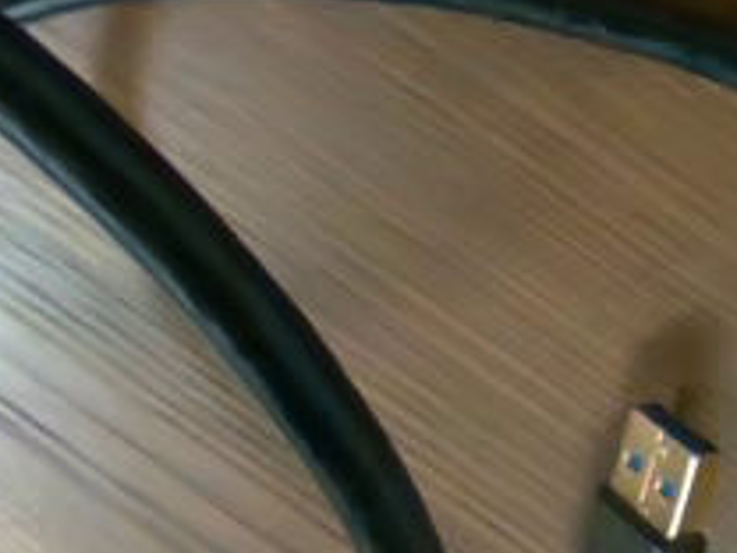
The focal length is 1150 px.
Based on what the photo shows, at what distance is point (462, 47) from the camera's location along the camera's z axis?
0.14 m

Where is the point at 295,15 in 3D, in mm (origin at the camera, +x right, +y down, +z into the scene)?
(-8, -31, 144)

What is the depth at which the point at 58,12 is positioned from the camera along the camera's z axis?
0.15m

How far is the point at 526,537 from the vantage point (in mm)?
150

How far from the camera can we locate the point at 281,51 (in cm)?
14.6

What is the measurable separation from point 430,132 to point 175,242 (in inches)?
2.68

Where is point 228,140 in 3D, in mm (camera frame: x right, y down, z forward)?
(-17, -17, 152)

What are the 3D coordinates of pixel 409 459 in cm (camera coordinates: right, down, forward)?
(0.6, 2.5, 15.4)

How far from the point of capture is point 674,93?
12.7cm

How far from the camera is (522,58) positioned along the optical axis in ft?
0.44

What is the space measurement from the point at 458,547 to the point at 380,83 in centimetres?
6.2

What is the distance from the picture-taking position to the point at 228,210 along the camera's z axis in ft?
0.51

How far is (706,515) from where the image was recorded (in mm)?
137

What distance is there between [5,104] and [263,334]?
0.071 feet

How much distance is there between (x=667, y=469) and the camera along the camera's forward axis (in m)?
0.13
